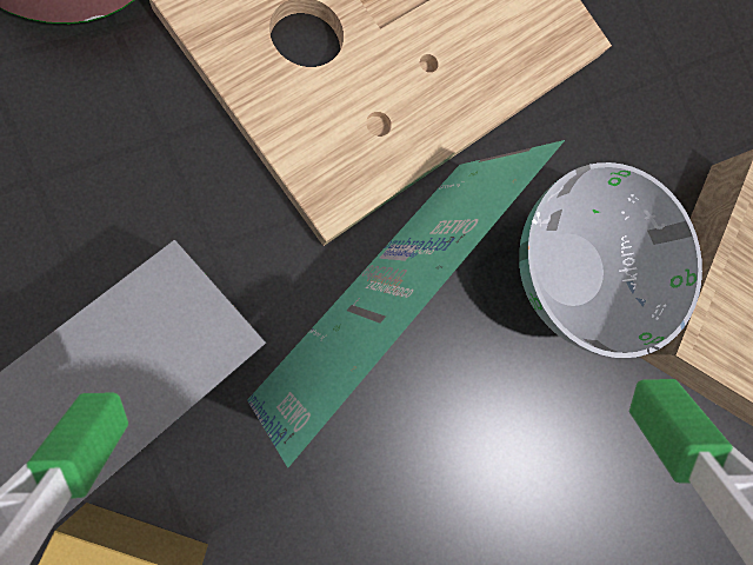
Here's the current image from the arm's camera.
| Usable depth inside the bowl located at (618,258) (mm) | 34 |
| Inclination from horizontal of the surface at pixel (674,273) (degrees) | 69 |
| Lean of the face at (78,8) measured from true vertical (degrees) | 0 |
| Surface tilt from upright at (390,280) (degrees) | 17 |
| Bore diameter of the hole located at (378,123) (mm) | 12 |
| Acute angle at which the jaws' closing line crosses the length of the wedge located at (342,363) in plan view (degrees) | 47 |
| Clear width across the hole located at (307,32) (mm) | 33 |
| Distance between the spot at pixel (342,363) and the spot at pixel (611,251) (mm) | 154 |
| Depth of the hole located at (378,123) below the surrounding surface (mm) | 5 |
